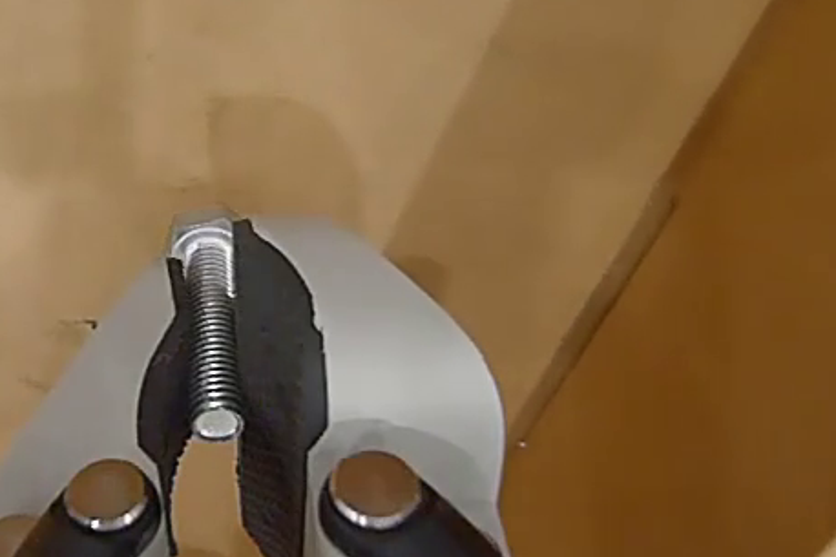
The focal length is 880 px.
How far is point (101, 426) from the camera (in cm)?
9.8
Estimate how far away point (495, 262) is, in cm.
15.5
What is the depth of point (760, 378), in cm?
12.0
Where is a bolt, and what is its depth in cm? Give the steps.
Location: (198, 241)
Endpoints: (200, 219), (212, 441)
Size in pixels = √((212 - 200)² + (441 - 219)²) = 222 px
Actual size ≈ 3.2 cm
Depth = focal length × actual size / size in pixels = 880 × 3.2 / 222 = 12.7 cm
